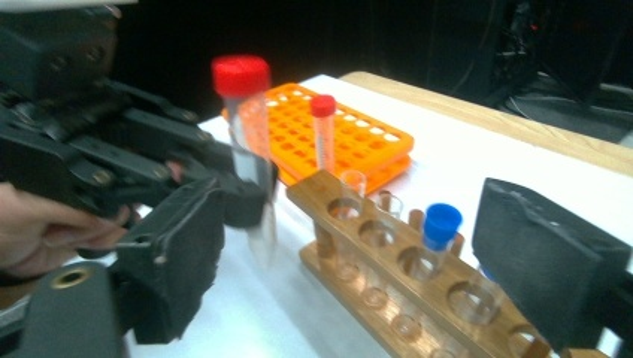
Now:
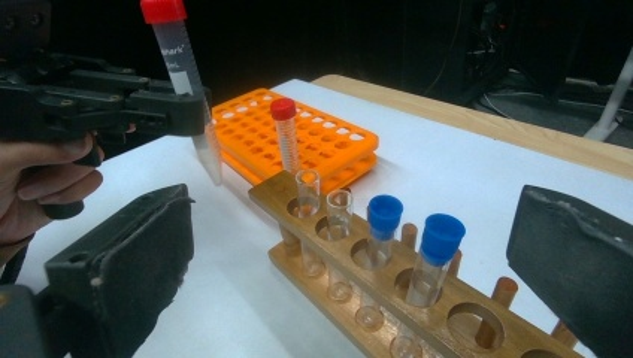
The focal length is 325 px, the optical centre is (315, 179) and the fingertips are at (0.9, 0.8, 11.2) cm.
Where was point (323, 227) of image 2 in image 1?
[365, 231]
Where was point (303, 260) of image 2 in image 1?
[337, 262]
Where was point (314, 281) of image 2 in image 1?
[345, 283]
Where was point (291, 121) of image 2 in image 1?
[330, 119]
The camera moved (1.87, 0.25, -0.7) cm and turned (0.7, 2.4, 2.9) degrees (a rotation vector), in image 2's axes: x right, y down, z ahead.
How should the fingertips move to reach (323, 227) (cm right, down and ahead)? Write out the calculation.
Same point in image 1: (365, 231)
Lens distortion: small
With the camera's turn undone = (365, 231) rotated by (-0.7, -2.4, -2.9) degrees = (354, 233)
Disparity in x = 354 - 323 = 31 px
Pixels from centre = 354 - 315 = 39 px
Depth = (focal length · move right - pixels from centre · move ahead) / disparity = (325 · 1.87 - 39 · (-0.7)) / 31 = (607.75 - (-27.3)) / 31 = 635.05 / 31 = 20.5 cm
Right of the camera = (x - centre x) · depth / focal length = (323 - 315) · 20.5 / 325 = 0.5 cm
Down from the camera = (y - centre y) · depth / focal length = (227 - 179) · 20.5 / 325 = 3.0 cm
From the fingertips = (right, down, depth) - fingertips = (0.5, 3.0, 20.5) - (0.9, 0.8, 11.2) = (-0.4, 2.2, 9.3) cm
Between the fingers? no
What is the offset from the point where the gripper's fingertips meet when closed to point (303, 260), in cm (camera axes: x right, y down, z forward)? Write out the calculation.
Same point in image 1: (337, 262)
Lens distortion: small
With the camera's turn undone = (337, 262) rotated by (-0.7, -2.4, -2.9) degrees = (328, 265)
Disparity in x = 328 - 303 = 25 px
Pixels from centre = 328 - 315 = 13 px
Depth = (focal length · move right - pixels from centre · move ahead) / disparity = (325 · 1.87 - 13 · (-0.7)) / 25 = (607.75 - (-9.1)) / 25 = 616.85 / 25 = 24.7 cm
Right of the camera = (x - centre x) · depth / focal length = (303 - 315) · 24.7 / 325 = -0.9 cm
Down from the camera = (y - centre y) · depth / focal length = (260 - 179) · 24.7 / 325 = 6.2 cm
From the fingertips = (right, down, depth) - fingertips = (-0.9, 6.2, 24.7) - (0.9, 0.8, 11.2) = (-1.8, 5.4, 13.5) cm
Between the fingers? no
